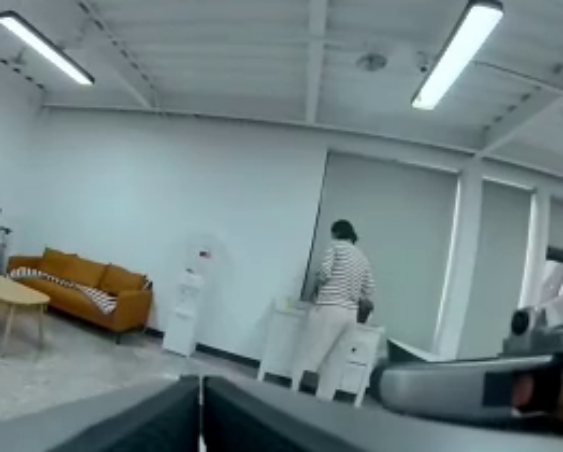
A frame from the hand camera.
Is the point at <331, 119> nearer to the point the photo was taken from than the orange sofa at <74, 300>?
no

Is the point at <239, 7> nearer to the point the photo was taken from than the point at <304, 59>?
yes

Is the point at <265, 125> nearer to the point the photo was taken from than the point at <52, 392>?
no

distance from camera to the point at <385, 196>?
roughly 3.65 m

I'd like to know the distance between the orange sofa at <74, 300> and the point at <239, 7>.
roughly 3.13 m

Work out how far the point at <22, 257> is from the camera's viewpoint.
roughly 3.09 m

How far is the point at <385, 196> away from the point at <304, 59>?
roughly 1.74 m

